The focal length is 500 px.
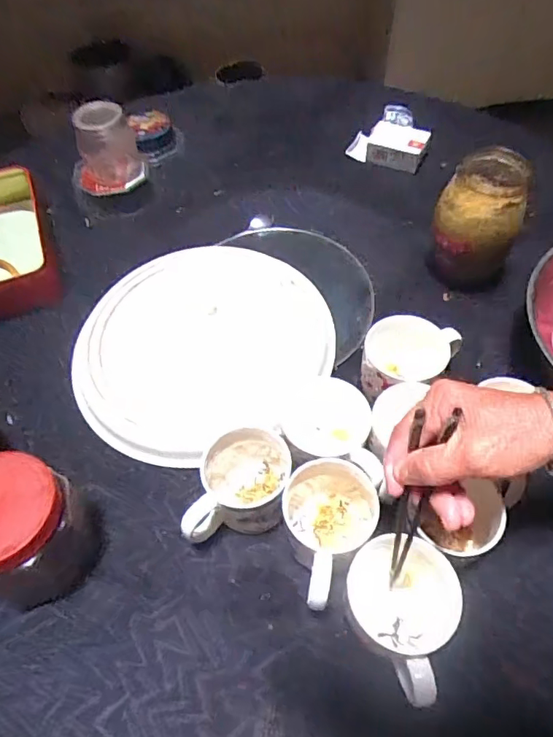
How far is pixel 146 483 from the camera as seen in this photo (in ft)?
1.71

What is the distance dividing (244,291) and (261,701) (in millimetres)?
433

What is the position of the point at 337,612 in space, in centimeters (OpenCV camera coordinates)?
(5.4, 21.7, 44.8)

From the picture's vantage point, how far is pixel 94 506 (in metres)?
0.51

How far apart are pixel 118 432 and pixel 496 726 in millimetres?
428

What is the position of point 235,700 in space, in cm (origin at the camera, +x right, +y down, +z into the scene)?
(-3.4, 27.0, 41.0)

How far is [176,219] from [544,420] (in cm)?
59.7

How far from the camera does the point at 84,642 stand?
17.23 inches

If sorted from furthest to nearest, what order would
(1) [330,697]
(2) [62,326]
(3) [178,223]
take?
(3) [178,223] → (2) [62,326] → (1) [330,697]

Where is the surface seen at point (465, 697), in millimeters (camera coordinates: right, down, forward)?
(153, 267, 409)

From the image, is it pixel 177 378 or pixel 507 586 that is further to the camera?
pixel 177 378

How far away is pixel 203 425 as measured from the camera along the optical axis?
544 millimetres

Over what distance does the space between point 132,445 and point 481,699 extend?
0.39 m

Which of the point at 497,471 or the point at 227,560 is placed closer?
the point at 497,471

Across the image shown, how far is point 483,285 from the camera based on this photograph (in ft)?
2.14

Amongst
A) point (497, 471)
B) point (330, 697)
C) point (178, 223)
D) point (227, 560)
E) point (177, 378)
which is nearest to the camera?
point (497, 471)

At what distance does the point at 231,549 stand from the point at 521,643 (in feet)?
0.86

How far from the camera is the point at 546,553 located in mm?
466

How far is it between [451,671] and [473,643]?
0.03m

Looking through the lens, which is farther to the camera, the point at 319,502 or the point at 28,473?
the point at 319,502

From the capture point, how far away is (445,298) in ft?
2.13

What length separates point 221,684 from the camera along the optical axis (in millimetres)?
416

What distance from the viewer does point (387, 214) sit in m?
0.74
